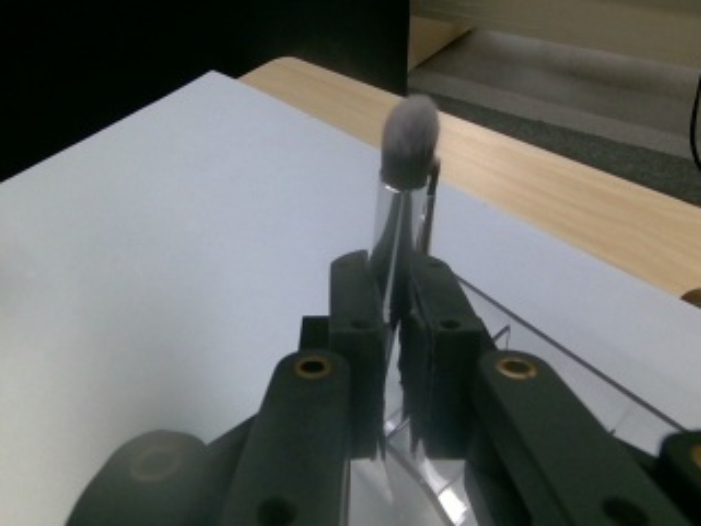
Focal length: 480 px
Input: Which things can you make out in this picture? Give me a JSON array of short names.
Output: ["makeup brush", "gripper", "clear plastic container", "white sheet", "wooden table"]
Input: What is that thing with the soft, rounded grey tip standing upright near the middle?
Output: It is a makeup brush.
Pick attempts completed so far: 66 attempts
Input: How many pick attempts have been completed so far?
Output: So far, 66 attempts have been completed.
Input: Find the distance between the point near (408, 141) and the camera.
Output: 77 millimetres.
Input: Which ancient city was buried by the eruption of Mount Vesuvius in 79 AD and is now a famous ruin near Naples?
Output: The ancient city of Pompeii was buried by that eruption.
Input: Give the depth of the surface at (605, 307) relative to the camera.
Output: 268 millimetres.
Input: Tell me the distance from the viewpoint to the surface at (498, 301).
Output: 282 millimetres.
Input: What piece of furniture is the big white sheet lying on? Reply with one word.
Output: Table
